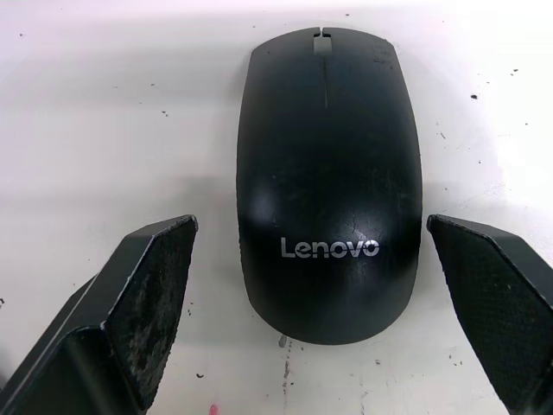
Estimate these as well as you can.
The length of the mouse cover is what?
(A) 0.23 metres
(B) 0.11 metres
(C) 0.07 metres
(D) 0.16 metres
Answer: B
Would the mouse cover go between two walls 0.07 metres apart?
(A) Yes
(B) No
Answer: A
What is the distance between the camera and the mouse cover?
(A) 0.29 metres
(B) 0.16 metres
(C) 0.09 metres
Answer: C
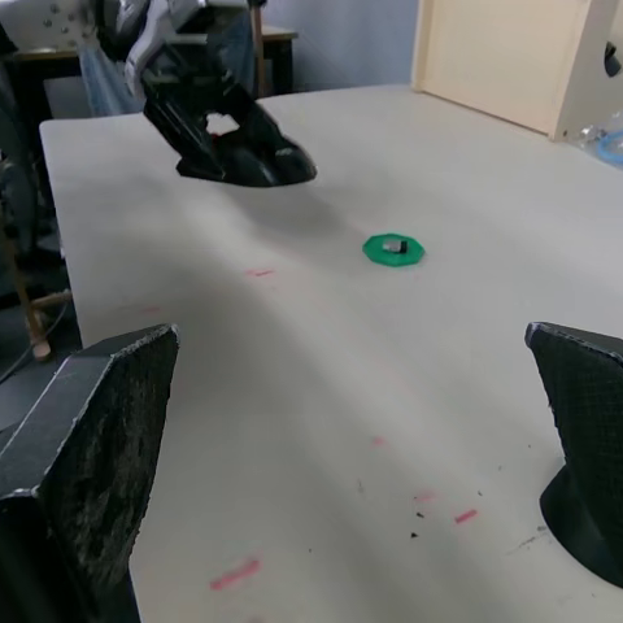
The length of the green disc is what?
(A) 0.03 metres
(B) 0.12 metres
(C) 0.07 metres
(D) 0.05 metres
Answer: D
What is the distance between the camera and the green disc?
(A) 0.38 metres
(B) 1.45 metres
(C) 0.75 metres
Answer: A
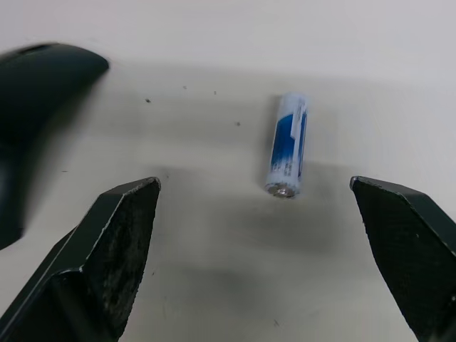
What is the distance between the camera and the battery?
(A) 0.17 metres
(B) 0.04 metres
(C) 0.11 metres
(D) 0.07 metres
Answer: C
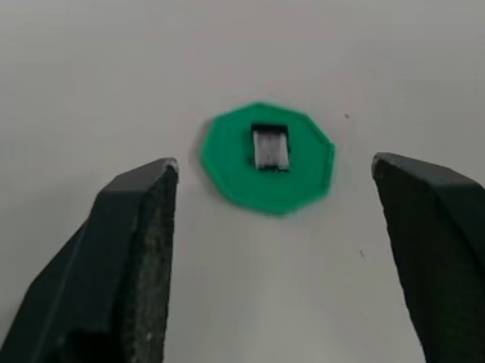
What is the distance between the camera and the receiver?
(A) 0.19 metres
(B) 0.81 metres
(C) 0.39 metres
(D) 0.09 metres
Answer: A
